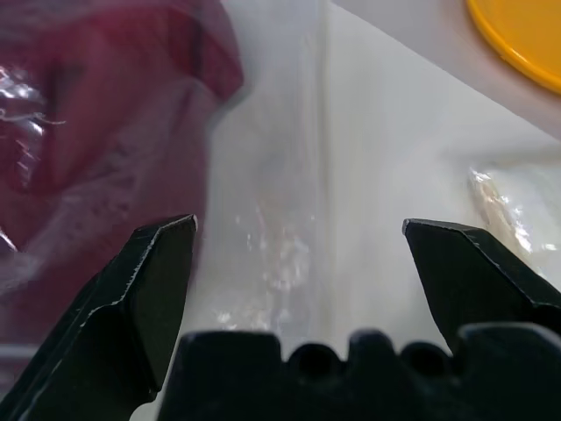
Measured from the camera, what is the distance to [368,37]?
0.794 ft

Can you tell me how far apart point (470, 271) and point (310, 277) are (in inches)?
3.86

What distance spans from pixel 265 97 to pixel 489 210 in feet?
0.447

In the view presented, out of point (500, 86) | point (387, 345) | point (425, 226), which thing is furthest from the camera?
point (500, 86)

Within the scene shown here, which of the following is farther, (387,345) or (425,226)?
(425,226)

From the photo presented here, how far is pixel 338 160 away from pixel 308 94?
0.158ft

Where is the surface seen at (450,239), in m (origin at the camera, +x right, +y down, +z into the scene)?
(0.040, 0.007, 0.080)

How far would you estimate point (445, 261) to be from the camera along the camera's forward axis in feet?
0.265

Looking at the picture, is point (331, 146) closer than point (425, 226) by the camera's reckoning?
No

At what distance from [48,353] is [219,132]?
0.500 feet

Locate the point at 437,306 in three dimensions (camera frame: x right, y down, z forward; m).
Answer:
(0.040, 0.024, 0.084)

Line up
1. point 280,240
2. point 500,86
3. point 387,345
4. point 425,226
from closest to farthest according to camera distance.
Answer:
point 387,345 < point 425,226 < point 280,240 < point 500,86

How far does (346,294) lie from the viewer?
6.42 inches

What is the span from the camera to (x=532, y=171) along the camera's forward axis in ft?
0.610

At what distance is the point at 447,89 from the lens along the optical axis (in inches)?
9.00

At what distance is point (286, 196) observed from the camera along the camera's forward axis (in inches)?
7.13

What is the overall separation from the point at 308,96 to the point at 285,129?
29 millimetres

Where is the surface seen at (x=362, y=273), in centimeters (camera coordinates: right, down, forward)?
(4.2, 3.1, 16.8)

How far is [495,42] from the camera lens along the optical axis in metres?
0.245

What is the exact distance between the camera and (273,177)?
0.606 feet

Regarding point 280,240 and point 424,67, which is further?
point 424,67

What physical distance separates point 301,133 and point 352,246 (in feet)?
0.233

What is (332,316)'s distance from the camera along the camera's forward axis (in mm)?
158
